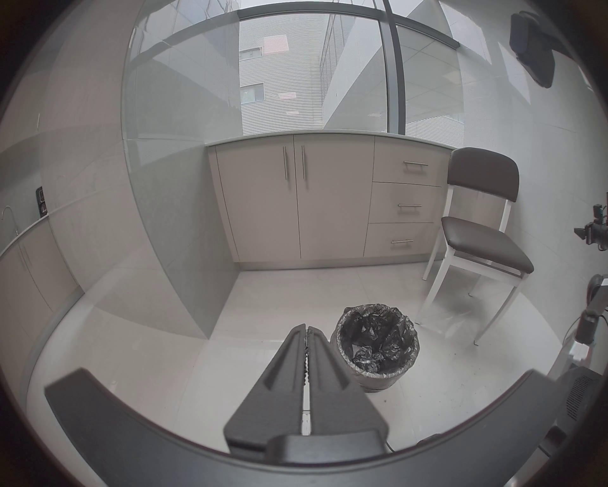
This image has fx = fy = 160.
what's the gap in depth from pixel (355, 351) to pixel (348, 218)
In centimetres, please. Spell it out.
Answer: thirty-five centimetres
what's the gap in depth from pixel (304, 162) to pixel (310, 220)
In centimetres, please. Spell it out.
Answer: fifteen centimetres
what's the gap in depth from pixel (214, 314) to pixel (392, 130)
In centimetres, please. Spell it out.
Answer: thirty centimetres
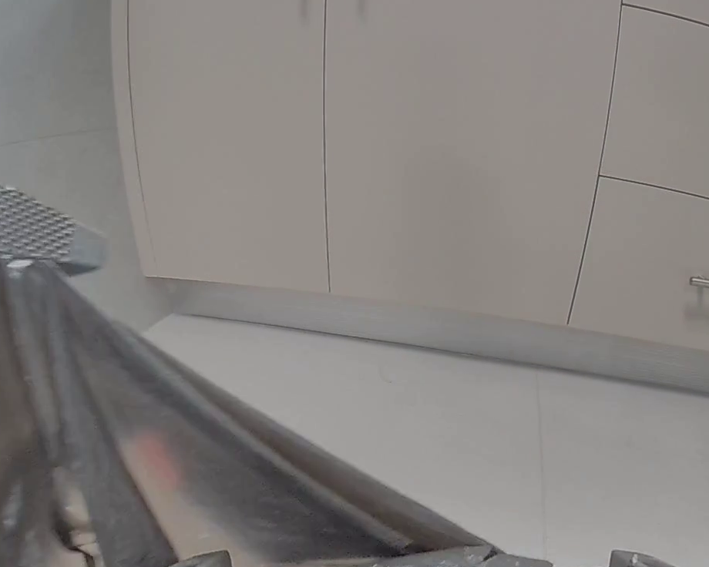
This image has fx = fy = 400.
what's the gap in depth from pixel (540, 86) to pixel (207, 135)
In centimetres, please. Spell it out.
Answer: nineteen centimetres
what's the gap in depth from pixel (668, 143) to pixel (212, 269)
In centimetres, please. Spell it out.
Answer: thirty-three centimetres
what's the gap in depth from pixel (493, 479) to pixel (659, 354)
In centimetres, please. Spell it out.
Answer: twelve centimetres
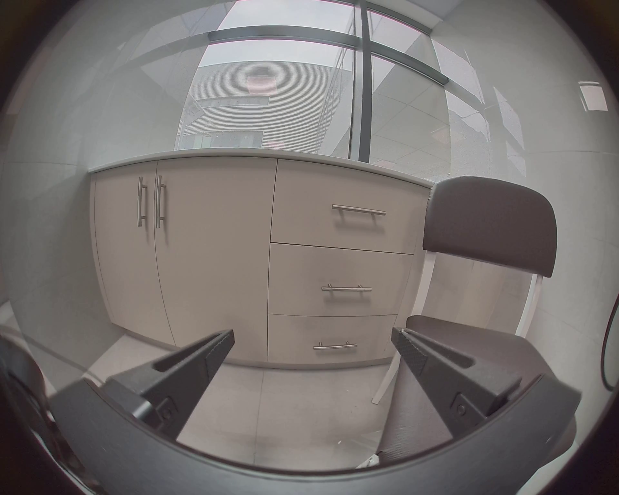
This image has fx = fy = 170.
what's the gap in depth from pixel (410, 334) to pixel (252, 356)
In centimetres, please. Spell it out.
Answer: forty-four centimetres
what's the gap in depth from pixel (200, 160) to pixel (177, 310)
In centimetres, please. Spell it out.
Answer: eight centimetres
